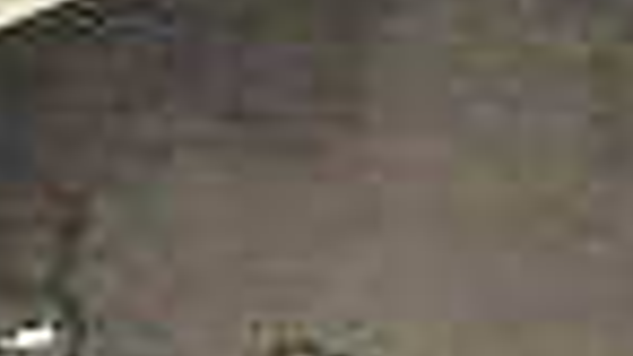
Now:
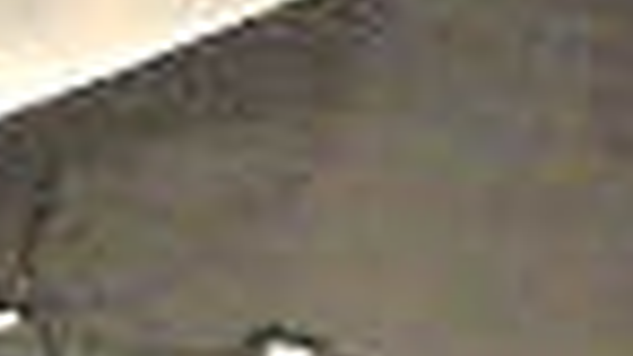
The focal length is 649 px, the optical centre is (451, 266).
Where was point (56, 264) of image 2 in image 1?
[83, 281]
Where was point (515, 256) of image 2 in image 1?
[529, 268]
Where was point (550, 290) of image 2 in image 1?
[567, 303]
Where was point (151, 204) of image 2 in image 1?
[175, 222]
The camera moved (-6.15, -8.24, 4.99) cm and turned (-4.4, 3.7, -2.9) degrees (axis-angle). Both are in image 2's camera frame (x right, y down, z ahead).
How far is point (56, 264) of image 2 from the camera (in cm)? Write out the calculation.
Same point in image 1: (83, 281)
Lens distortion: too large to triangulate
Depth by eye: about 96.3 cm
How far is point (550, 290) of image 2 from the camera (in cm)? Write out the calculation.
Same point in image 1: (567, 303)
Lens distortion: small
Without the rotation = (567, 303) rotated by (4.4, -3.7, 2.9) degrees = (523, 258)
Parallax in y = 258 - 290 = -32 px
Pixels from centre = 258 - 266 = -8 px
Depth = (focal length * move down - pixels from centre * move ahead) / parallax = (649 * (-8.24) - (-8) * 4.99) / (-32) = (-5347.76 - (-39.92)) / (-32) = -5307.84 / (-32) = 165.9 cm
